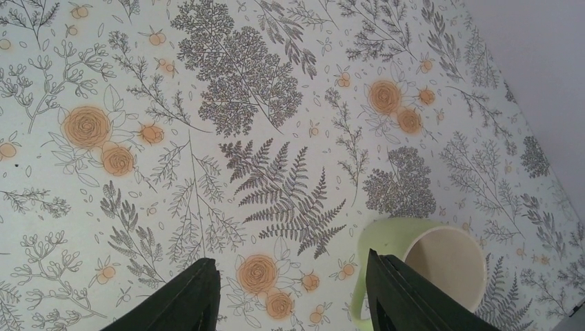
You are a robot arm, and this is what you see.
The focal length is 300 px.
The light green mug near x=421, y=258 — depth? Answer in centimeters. 30.8 centimeters or so.
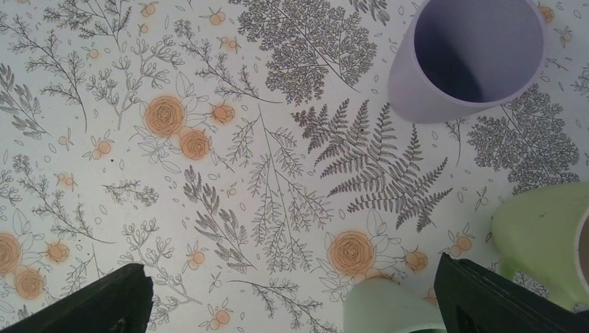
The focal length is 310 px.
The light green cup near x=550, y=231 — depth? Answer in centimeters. 19.1 centimeters or so.
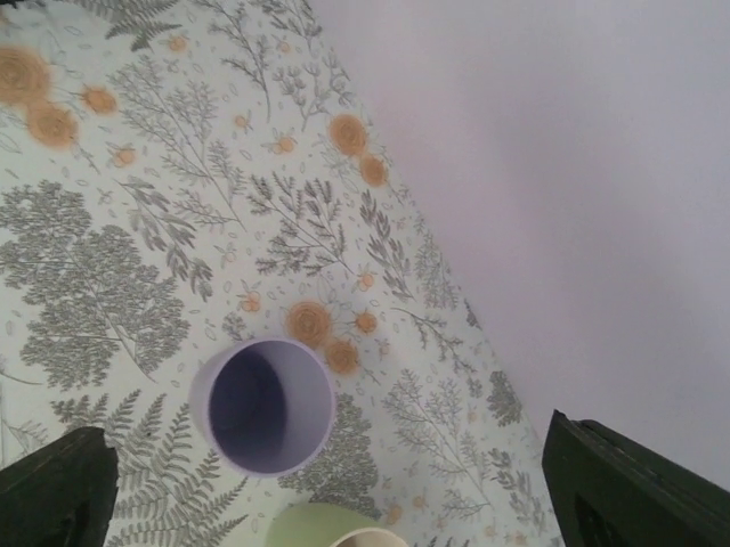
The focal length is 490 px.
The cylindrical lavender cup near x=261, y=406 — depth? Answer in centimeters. 36.2 centimeters or so.
